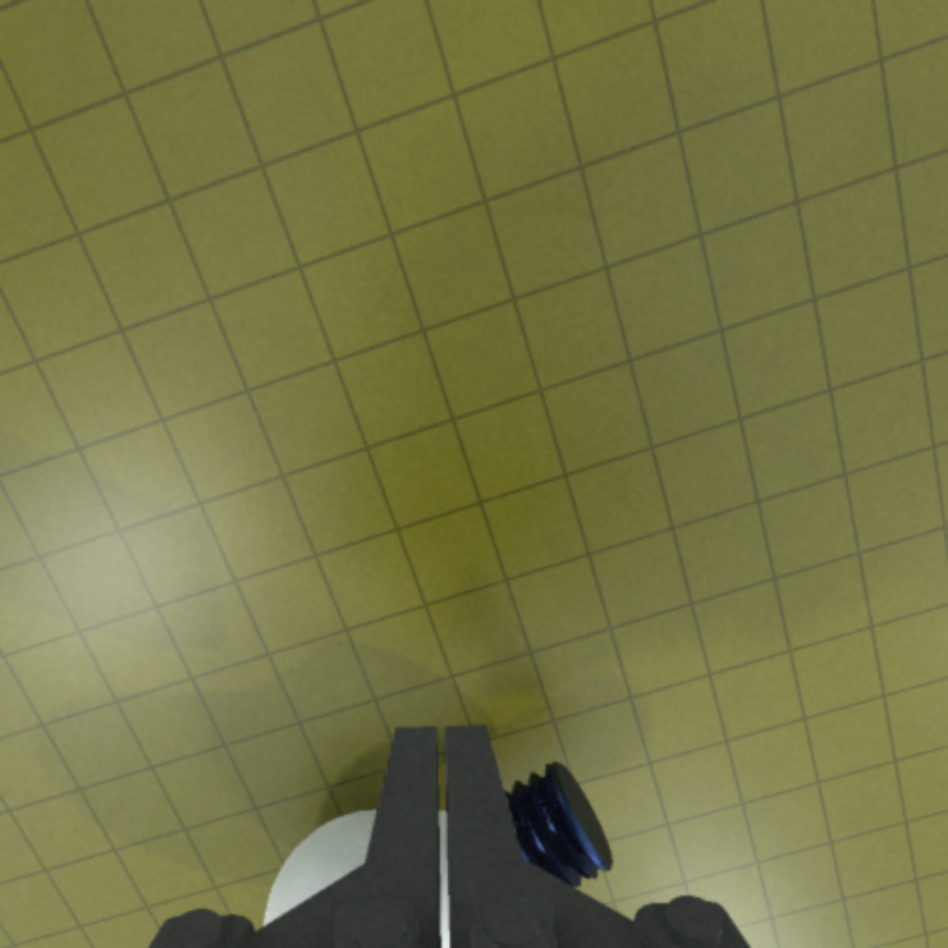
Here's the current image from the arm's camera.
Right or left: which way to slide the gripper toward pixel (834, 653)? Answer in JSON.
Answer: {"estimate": "right"}
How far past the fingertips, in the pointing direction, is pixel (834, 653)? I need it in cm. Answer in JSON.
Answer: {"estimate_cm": 2.6}
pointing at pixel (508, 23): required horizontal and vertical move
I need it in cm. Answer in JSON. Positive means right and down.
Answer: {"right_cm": 0.9, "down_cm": -9.2}
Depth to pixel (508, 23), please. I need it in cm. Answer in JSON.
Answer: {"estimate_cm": 9.6}
